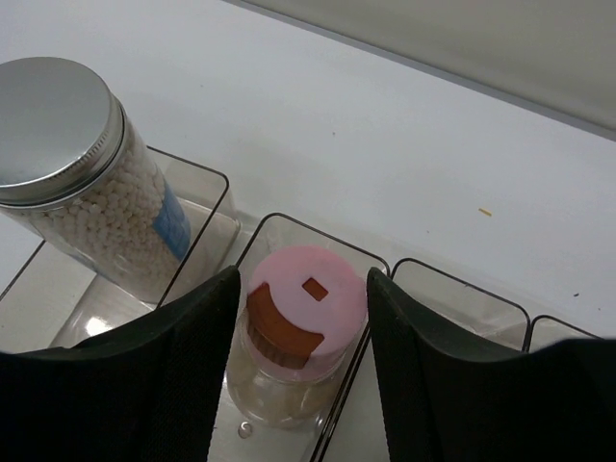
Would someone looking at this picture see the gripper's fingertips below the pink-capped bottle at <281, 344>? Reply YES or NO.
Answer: NO
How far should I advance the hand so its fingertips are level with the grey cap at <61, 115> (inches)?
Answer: 1 inch
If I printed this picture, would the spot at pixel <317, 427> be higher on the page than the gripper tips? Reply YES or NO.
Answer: NO
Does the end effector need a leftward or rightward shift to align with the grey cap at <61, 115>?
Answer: left
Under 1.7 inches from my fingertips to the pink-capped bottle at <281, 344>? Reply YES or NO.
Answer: YES
